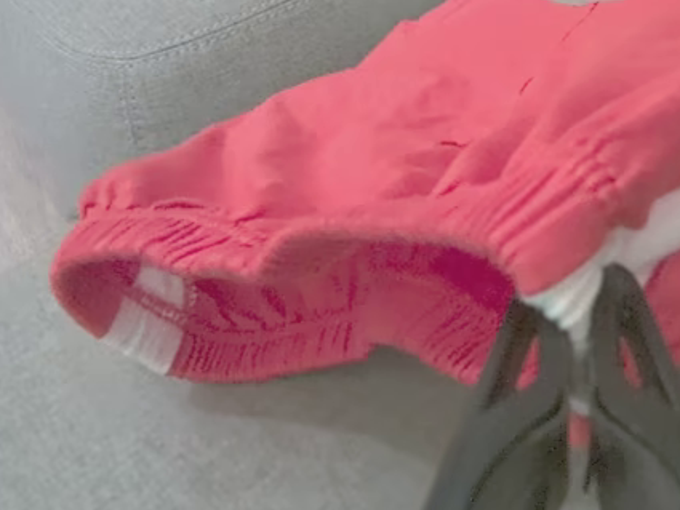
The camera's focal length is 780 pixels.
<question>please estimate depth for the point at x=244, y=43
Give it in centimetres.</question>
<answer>51.8</answer>
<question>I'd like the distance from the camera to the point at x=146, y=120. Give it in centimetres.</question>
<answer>52.4</answer>
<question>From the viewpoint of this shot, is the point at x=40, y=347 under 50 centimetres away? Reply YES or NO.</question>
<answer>YES</answer>
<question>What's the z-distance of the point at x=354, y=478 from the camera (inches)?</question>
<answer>7.9</answer>
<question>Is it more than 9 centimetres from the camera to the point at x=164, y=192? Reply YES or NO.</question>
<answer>YES</answer>
